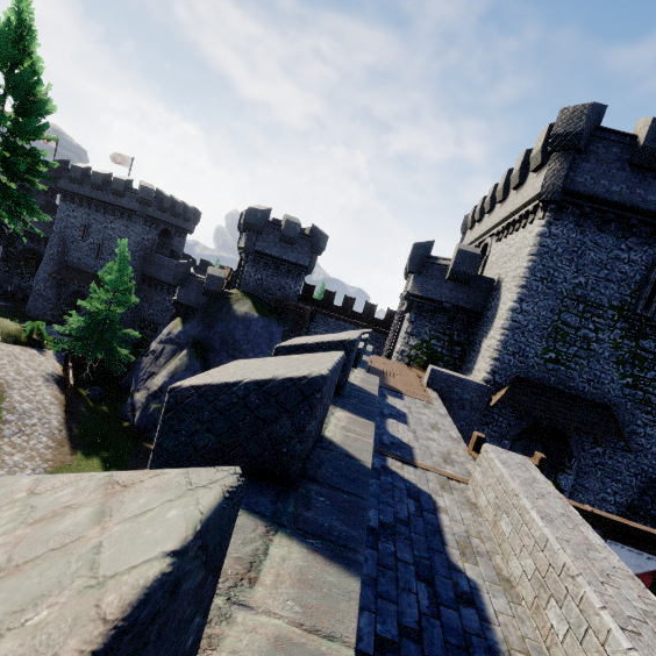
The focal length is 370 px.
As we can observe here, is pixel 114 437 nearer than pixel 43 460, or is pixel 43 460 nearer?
pixel 43 460

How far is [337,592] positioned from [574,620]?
12.0ft

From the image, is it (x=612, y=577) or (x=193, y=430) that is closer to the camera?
(x=193, y=430)

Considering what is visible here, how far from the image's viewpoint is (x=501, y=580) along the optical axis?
529cm

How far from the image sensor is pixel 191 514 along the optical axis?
921 millimetres

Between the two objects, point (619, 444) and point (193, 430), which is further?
point (619, 444)

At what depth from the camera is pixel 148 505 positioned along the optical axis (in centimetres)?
100

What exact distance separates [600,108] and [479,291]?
9603 millimetres

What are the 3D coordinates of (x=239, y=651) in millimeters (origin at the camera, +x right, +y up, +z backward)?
(-389, -1421, -1590)

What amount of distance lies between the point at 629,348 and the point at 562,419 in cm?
446

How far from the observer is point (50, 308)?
4206cm

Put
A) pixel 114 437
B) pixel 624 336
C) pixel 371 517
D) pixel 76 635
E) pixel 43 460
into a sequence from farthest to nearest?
1. pixel 114 437
2. pixel 43 460
3. pixel 624 336
4. pixel 371 517
5. pixel 76 635

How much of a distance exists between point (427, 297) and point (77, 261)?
1542 inches

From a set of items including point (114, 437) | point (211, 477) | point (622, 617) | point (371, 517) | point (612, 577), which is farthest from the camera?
point (114, 437)

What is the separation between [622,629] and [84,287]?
49.4 metres

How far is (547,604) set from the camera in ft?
14.6

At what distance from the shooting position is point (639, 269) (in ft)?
54.1

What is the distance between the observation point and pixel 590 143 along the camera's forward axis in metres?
16.1

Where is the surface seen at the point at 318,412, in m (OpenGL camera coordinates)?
(-0.08, -0.68, -2.96)

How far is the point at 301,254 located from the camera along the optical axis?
31689 mm

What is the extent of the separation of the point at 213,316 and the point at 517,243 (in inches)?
843

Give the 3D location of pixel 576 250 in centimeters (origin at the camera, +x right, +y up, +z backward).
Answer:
(1126, 348, -1684)

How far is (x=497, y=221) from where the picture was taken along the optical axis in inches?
961
